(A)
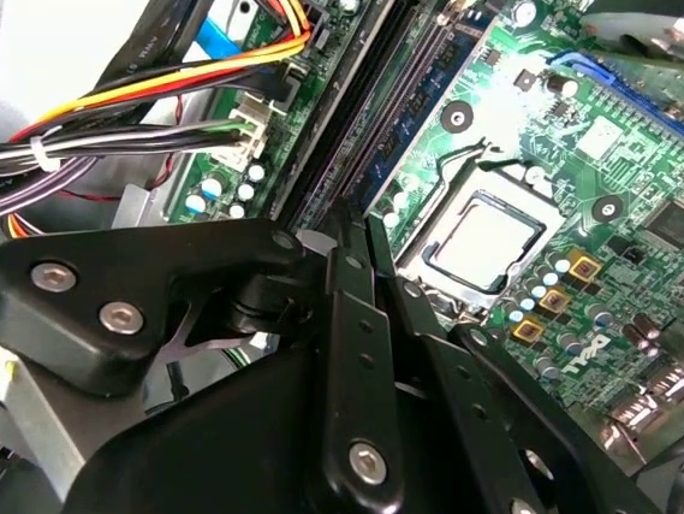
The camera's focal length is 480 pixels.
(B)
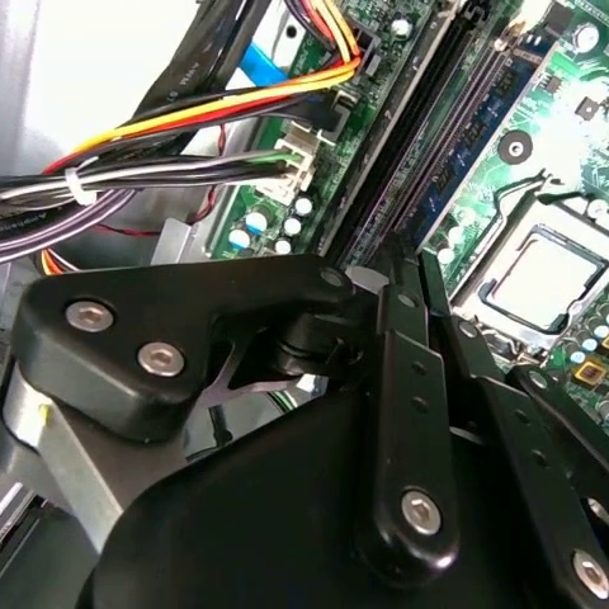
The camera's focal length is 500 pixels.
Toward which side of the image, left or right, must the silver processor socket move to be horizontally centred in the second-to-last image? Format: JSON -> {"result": "left"}
